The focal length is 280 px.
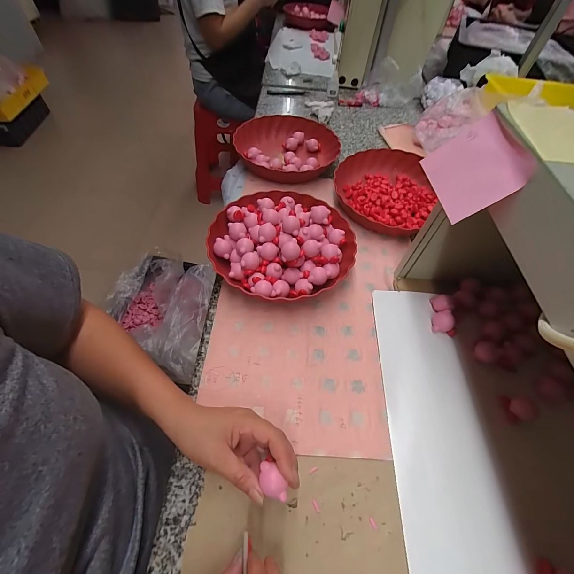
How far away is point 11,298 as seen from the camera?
9.08 inches

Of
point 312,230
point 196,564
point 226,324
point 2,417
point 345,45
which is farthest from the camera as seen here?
point 345,45

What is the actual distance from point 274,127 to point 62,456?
2.450 ft

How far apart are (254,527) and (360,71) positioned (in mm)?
1134

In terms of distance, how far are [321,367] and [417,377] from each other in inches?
5.29

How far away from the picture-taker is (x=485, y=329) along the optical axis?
403 millimetres

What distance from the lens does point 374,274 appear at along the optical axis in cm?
49.3

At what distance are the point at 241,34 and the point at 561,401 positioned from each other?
1296 millimetres

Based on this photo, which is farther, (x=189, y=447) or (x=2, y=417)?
(x=189, y=447)

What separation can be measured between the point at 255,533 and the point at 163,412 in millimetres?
161

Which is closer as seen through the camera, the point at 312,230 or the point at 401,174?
the point at 312,230

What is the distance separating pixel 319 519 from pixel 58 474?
0.827 ft

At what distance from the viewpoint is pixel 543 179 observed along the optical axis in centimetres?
21.5

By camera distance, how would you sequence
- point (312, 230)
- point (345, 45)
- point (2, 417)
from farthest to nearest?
1. point (345, 45)
2. point (312, 230)
3. point (2, 417)

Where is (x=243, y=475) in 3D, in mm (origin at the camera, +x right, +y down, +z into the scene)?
(-43, 186, 272)

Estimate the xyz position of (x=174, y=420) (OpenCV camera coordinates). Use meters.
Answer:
(-0.121, 0.144, 0.297)

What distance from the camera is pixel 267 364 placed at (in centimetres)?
39.1

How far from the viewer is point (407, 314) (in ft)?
1.428

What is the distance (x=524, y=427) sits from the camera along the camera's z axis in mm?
388

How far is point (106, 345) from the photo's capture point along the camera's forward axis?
0.333 m

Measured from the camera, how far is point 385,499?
1.026 ft

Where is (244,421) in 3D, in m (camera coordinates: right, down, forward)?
(-0.045, 0.141, 0.288)

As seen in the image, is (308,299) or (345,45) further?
(345,45)
